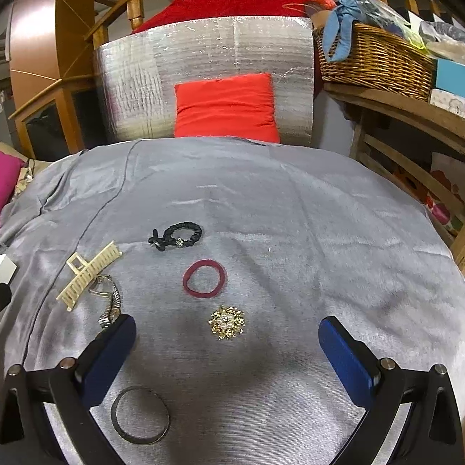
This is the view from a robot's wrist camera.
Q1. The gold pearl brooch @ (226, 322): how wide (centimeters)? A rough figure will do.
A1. 4 centimetres

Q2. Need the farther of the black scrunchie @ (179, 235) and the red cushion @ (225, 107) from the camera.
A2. the red cushion

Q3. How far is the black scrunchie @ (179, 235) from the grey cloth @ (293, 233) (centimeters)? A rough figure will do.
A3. 18 centimetres

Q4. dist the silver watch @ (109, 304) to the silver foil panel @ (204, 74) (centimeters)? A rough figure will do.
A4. 97 centimetres

